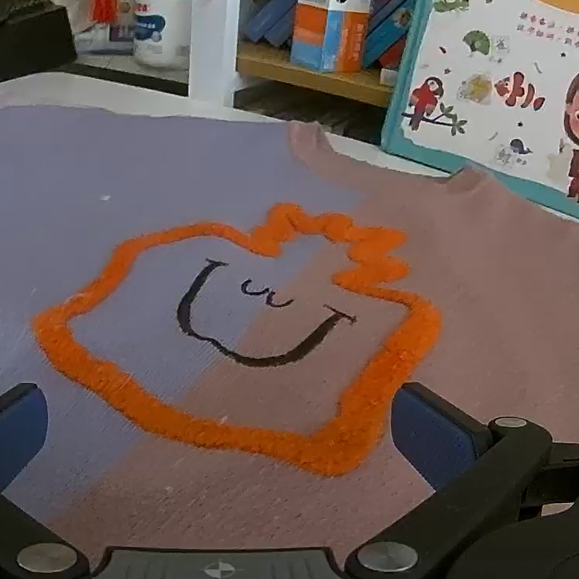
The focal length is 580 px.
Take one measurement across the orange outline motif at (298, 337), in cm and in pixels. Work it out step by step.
Actual size ~ 13.8 cm
Edges: (84, 288), (417, 364)
Apparent size = sqrt((417 - 84)**2 + (364 - 288)**2) = 342 px
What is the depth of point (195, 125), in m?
0.42
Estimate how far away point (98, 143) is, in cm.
38.6
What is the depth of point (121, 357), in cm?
20.4
